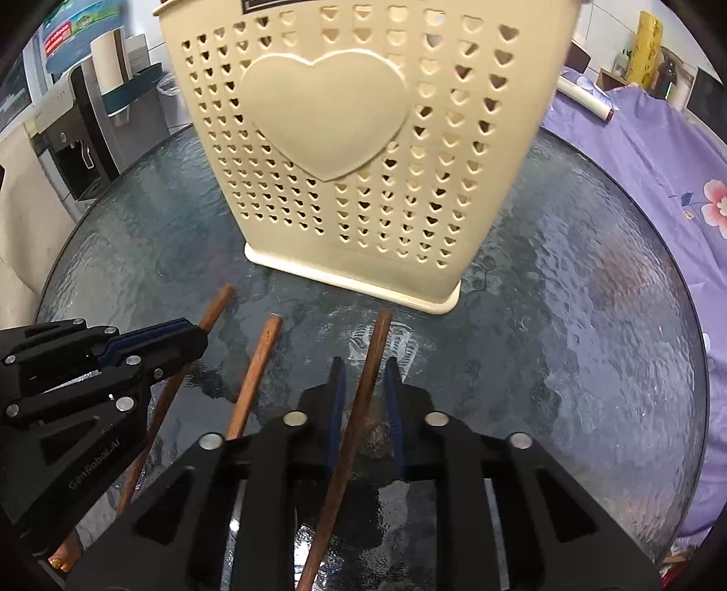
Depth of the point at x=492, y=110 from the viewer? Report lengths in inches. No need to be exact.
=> about 2 inches
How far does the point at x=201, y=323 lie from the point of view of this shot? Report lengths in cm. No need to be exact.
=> about 14 centimeters
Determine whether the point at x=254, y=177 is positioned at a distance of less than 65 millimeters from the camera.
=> no
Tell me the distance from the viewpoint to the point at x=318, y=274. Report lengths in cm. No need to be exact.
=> about 16 centimeters
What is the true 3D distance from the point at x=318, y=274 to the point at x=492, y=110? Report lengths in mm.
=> about 123 millimeters
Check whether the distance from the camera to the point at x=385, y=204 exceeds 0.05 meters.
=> yes
